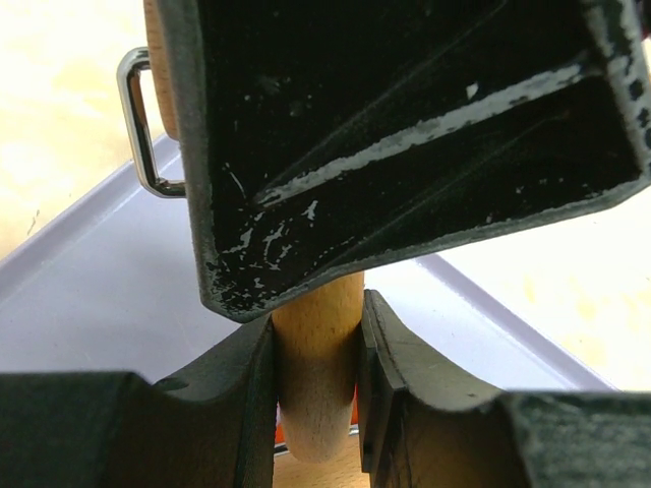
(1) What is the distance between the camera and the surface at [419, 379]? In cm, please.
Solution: 8.1
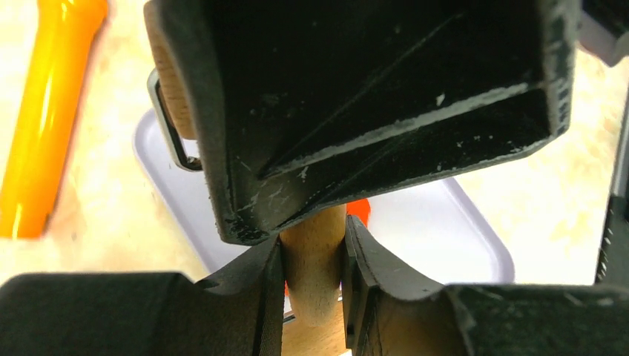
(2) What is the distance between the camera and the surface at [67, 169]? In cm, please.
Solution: 26.6
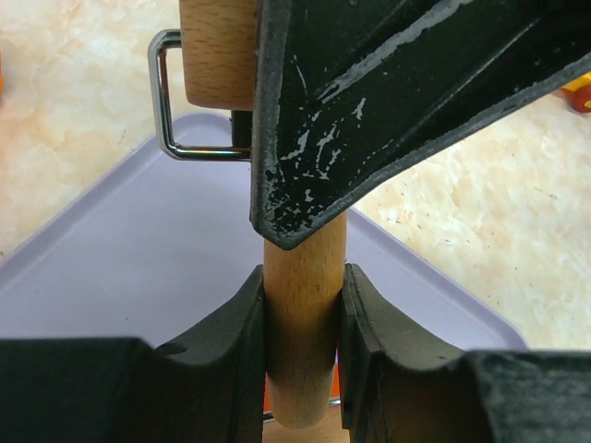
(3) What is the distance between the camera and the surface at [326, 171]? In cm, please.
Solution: 8.2
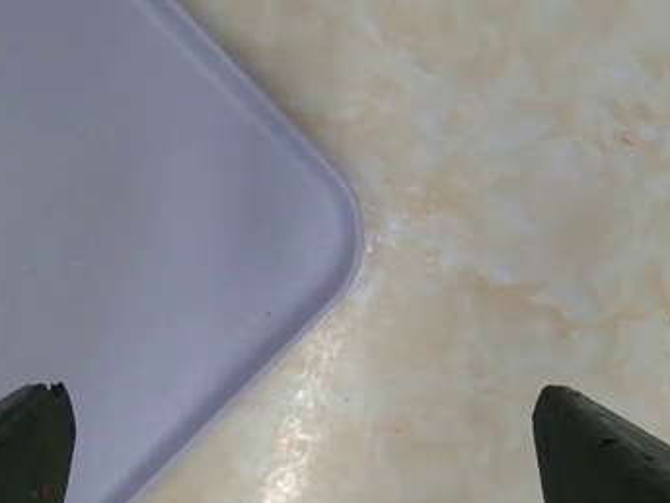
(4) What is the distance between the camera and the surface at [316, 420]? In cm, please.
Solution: 33.3
